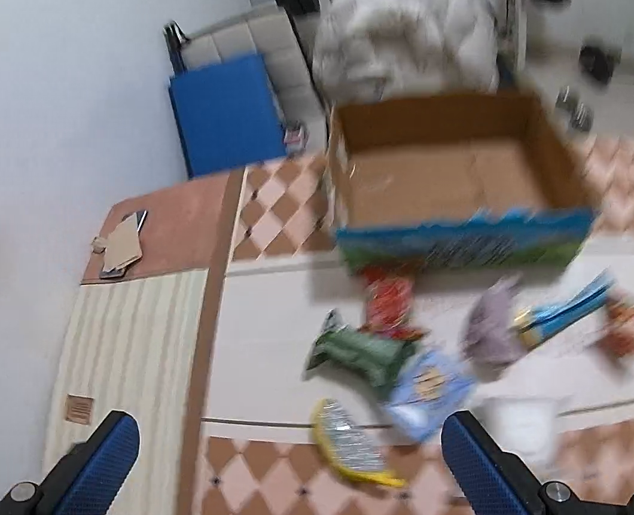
> Quick check: how far is the surface at (249, 369) from the blue panel at (228, 115) in millimetres?
~798 millimetres.
> Quick check: how far is the box at (455, 174) from the surface at (560, 451) in millimetres?
~411 millimetres.
> Quick check: how far is the surface at (7, 232) from the surface at (30, 212) in millimetres?
~66 millimetres.
> Quick check: how far is the surface at (26, 276) from the surface at (249, 26) in millimetres?
~894 millimetres.
> what depth is the box at (455, 174) at
(in millimetres)
~530 millimetres.
